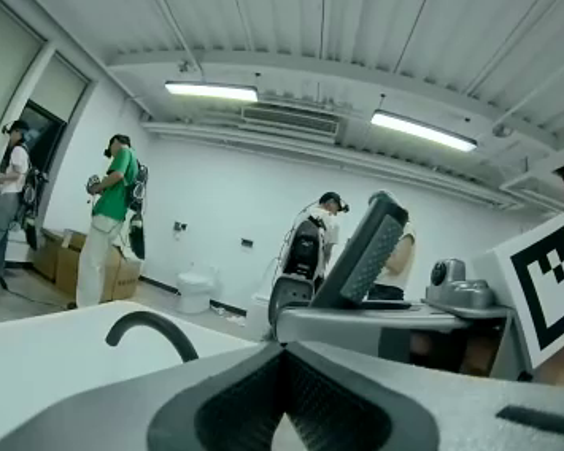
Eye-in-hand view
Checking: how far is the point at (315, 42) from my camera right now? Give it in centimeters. 194.5
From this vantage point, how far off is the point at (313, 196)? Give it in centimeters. 362.0
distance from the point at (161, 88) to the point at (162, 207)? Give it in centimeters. 191.1
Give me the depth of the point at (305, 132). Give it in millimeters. 3151
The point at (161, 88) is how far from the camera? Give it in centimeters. 311.7
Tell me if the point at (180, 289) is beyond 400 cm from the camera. no
